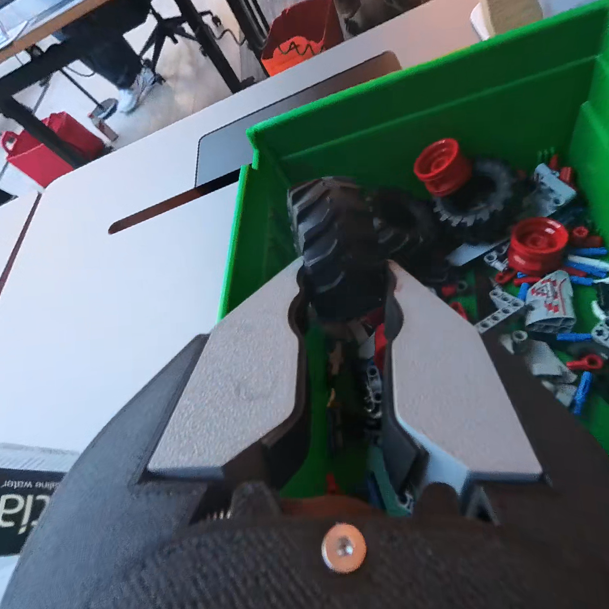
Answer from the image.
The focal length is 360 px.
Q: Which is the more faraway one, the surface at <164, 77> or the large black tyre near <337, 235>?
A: the surface at <164, 77>
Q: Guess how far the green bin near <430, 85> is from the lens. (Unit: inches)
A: 7.9 inches
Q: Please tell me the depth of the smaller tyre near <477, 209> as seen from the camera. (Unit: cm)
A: 21.4 centimeters
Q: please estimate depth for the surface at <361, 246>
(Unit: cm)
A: 11.6 centimeters
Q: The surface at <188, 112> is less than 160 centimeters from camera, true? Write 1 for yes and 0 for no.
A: 0
